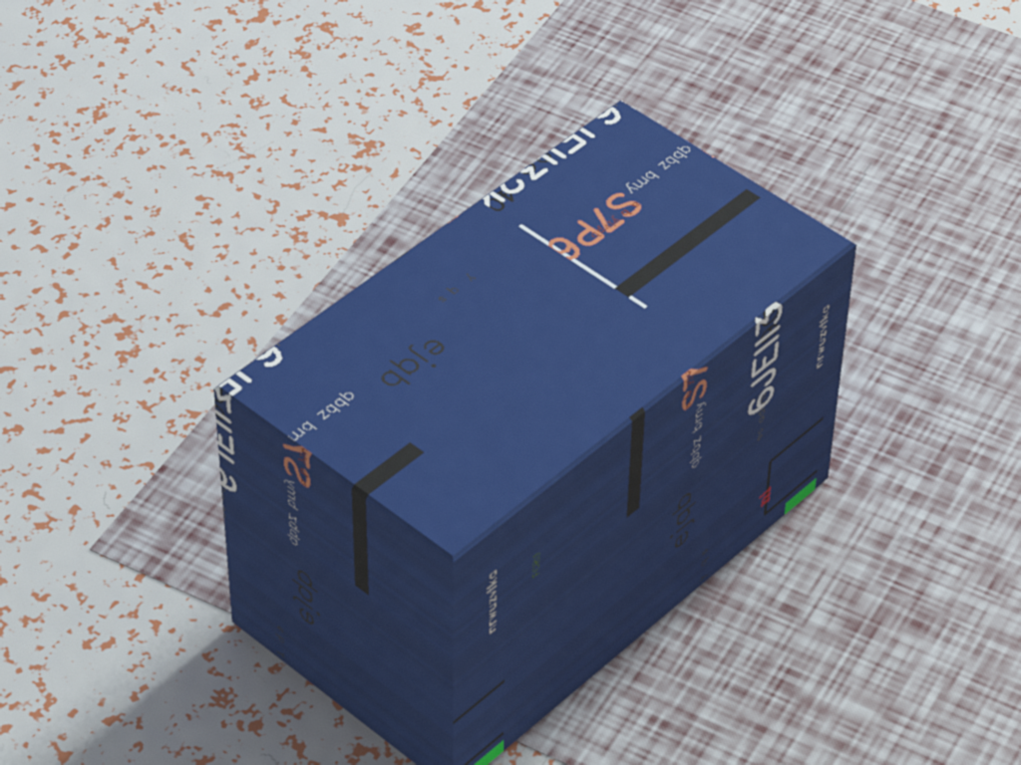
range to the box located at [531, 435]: 631 millimetres.
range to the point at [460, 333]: 650 millimetres.
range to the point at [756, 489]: 696 millimetres.
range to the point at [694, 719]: 676 millimetres.
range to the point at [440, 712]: 645 millimetres.
